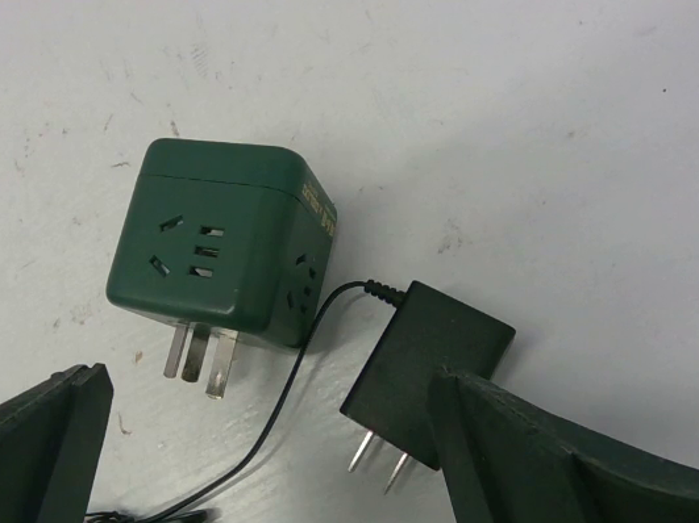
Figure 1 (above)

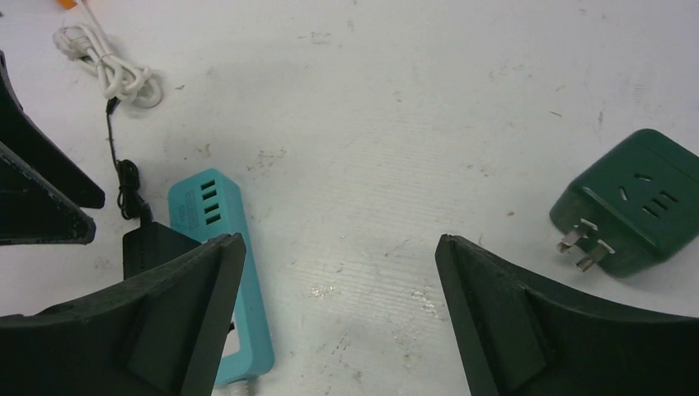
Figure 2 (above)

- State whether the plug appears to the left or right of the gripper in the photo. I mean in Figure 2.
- Right.
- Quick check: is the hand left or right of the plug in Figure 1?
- Right.
